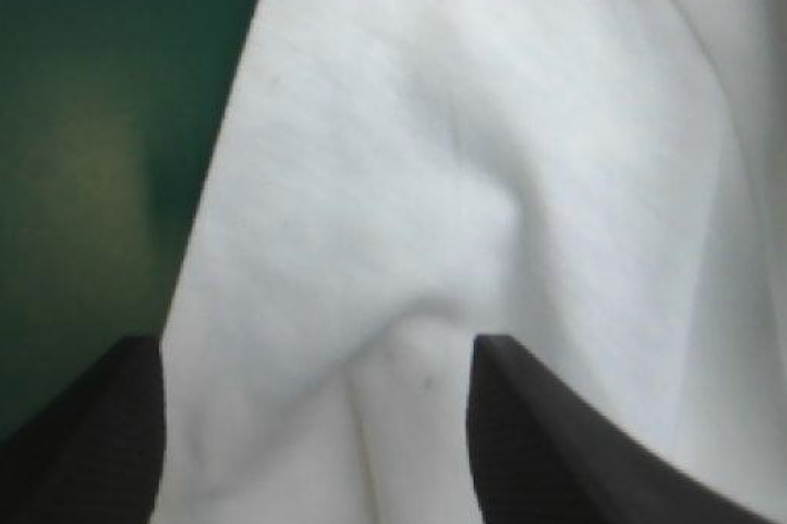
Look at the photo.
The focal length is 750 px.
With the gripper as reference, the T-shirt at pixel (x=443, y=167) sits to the right.
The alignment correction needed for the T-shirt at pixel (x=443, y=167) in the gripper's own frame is 2.2 centimeters right and 2.8 centimeters up.
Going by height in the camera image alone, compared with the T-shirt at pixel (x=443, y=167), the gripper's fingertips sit lower.
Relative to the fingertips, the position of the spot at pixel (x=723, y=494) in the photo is lower.
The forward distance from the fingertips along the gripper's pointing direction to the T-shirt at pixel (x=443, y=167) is 2.6 centimeters.
